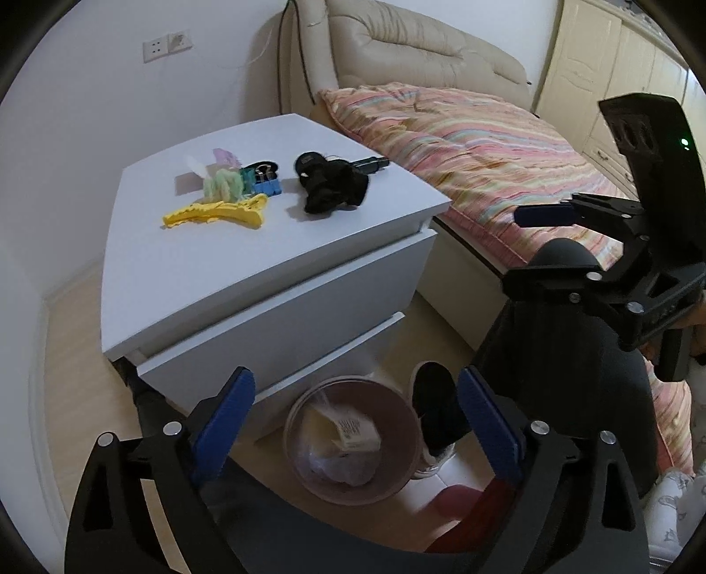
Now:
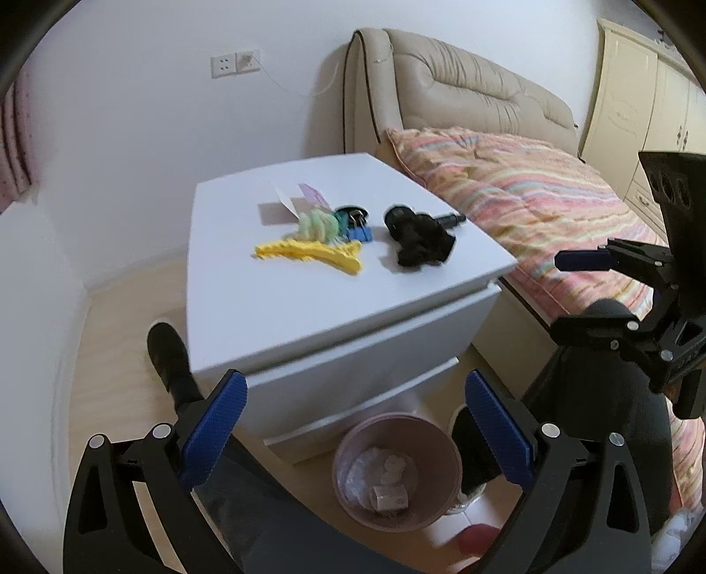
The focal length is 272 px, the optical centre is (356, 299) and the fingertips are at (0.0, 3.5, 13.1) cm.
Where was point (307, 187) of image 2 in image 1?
[221, 151]
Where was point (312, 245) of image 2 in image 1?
[215, 205]
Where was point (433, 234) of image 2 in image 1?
[340, 175]
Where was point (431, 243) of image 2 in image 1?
[339, 185]
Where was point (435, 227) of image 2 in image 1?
[342, 167]
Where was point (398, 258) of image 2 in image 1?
[304, 206]
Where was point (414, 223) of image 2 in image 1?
[323, 167]
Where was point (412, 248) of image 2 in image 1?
[316, 192]
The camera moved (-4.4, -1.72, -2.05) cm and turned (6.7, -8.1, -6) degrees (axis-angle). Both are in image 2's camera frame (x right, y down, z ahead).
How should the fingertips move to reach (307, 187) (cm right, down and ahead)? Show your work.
Match in image 1: (221, 151)
Lens distortion: too large to triangulate
Depth: about 32.0 cm
Right of the camera: about -6.1 cm
Down from the camera: about -14.1 cm
Offset = (right, down, depth) - fingertips = (-6.1, -14.1, 32.0) - (0.0, 3.5, 13.1) = (-6.1, -17.6, 18.9) cm
Is that point where the fingertips would close? no
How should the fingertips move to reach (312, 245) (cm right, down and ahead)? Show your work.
Match in image 1: (215, 205)
Lens distortion: too large to triangulate
Depth: about 25.0 cm
Right of the camera = (x - centre x) * depth / focal length = (312 - 356) * 25.0 / 272 = -4.0 cm
Down from the camera = (y - centre y) * depth / focal length = (245 - 299) * 25.0 / 272 = -5.0 cm
Offset = (right, down, depth) - fingertips = (-4.0, -5.0, 25.0) - (0.0, 3.5, 13.1) = (-4.0, -8.5, 11.9) cm
Is that point where the fingertips would close? no
